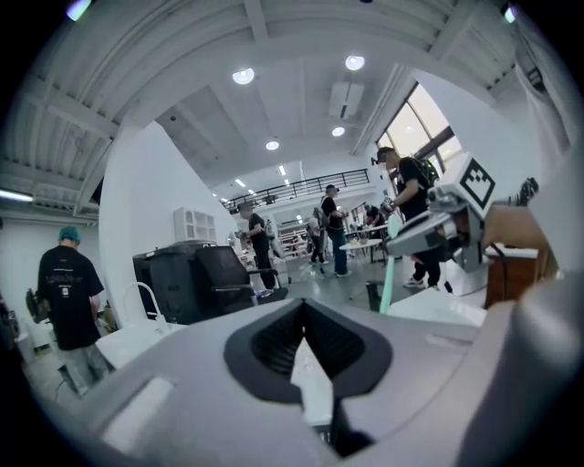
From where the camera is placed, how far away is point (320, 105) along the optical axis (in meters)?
4.181

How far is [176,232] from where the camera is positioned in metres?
2.108

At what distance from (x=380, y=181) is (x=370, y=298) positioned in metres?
6.728

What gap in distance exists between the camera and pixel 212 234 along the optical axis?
9.548ft

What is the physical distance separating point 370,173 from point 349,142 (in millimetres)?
1932

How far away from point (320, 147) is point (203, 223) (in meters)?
6.098

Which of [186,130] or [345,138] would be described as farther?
[345,138]

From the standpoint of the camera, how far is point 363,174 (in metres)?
6.352

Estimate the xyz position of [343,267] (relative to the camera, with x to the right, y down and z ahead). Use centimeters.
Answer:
(90.3, 69.7, 257.6)

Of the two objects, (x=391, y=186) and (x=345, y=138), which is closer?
(x=391, y=186)

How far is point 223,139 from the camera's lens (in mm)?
5001

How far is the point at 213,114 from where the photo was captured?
372.9 cm

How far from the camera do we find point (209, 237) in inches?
110.01

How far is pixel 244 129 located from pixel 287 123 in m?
1.890

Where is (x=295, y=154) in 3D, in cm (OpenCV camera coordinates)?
(-10.7, -372.1, 606.7)

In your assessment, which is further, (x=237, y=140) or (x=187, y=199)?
(x=237, y=140)

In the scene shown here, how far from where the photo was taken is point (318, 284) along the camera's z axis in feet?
7.862
